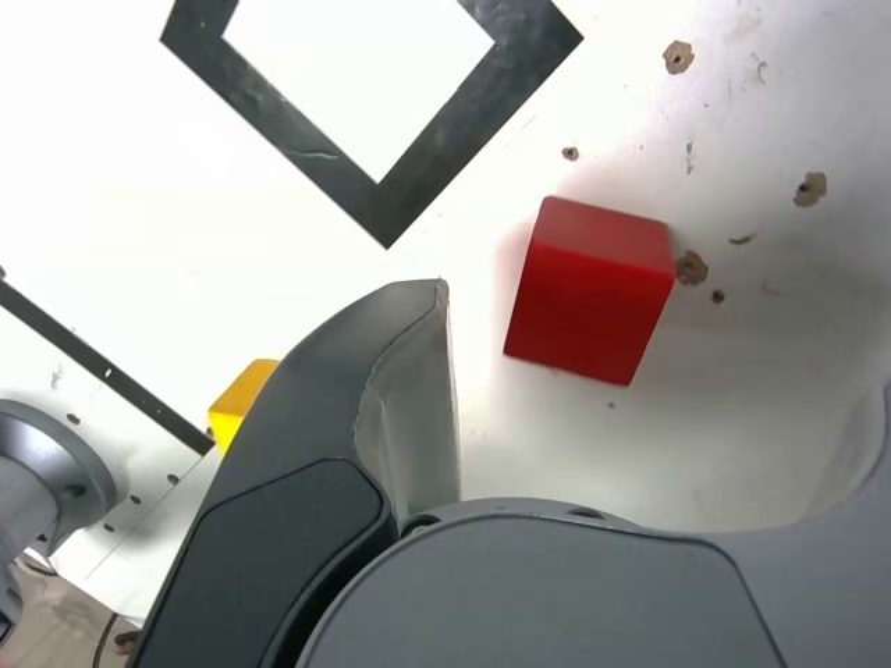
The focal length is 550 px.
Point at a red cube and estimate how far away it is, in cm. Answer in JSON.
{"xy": [588, 288], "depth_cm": 15.1}
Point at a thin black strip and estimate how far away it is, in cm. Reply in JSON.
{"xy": [98, 365], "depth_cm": 29.4}
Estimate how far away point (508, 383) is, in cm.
22.6
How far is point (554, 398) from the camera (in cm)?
22.5
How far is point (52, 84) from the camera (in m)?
0.21
